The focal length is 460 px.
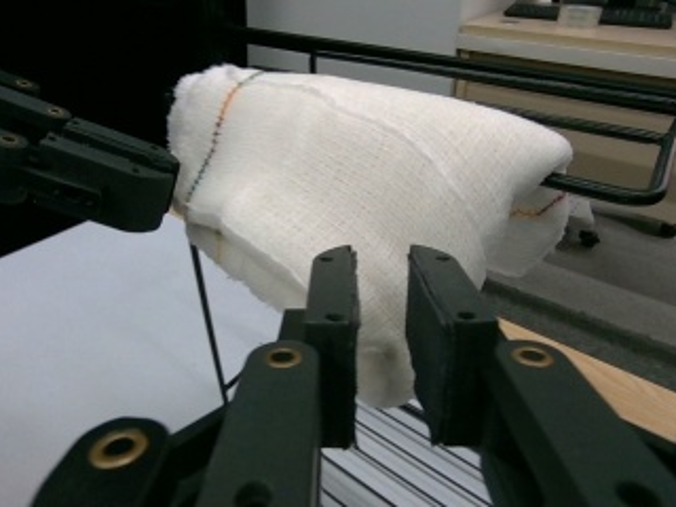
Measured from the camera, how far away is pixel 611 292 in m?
1.45

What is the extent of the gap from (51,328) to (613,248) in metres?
1.76

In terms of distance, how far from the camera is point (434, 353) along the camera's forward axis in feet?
0.27

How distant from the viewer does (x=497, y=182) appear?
0.440 ft

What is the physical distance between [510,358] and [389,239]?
0.243 ft

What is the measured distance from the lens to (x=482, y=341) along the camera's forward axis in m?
0.07

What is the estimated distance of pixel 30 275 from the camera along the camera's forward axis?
20.62 inches

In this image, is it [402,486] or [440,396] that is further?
[402,486]

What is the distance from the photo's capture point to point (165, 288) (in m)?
0.51

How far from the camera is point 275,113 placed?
159 mm

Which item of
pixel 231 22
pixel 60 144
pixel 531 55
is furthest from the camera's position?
pixel 231 22

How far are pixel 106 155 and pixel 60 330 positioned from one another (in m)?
0.38

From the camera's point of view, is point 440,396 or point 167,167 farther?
point 167,167

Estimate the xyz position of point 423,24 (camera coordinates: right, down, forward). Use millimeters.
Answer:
(245, -655, 1303)

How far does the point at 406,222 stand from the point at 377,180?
0.053ft

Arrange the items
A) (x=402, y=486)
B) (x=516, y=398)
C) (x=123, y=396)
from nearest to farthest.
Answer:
1. (x=516, y=398)
2. (x=402, y=486)
3. (x=123, y=396)

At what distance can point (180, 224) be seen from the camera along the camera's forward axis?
62.0 centimetres

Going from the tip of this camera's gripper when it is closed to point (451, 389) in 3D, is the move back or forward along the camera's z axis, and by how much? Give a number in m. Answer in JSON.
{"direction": "back", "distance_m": 0.036}

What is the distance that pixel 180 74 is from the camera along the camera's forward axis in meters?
1.56

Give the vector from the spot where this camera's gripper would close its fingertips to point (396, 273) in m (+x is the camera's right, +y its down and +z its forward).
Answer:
(0.008, 0.000, 0.025)

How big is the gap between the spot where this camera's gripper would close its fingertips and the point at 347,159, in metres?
0.05

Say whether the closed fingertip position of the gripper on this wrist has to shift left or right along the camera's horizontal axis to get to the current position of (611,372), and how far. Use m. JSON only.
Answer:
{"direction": "right", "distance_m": 0.244}

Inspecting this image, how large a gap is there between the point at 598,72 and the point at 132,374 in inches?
47.57

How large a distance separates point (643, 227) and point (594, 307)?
2.021 ft

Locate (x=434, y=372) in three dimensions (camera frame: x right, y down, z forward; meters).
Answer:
(0.017, 0.021, 0.082)

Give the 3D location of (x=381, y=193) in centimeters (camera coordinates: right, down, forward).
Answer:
(1.3, -1.8, 14.0)

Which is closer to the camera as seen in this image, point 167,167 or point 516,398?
point 516,398
